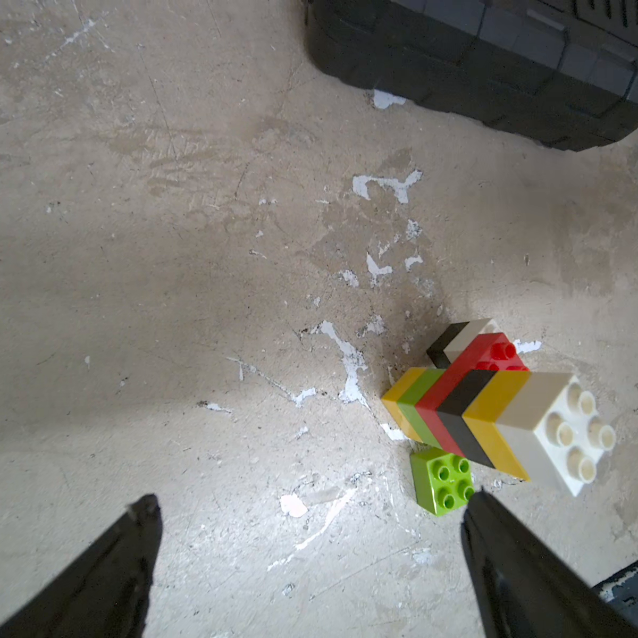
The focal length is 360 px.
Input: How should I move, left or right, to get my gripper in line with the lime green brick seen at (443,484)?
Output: The side of the gripper that the lime green brick seen at (443,484) is on is the right.
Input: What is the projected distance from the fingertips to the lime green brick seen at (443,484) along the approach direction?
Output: Looking down the gripper's axis, the fingertips are behind the lime green brick seen at (443,484) by 9.4 centimeters.
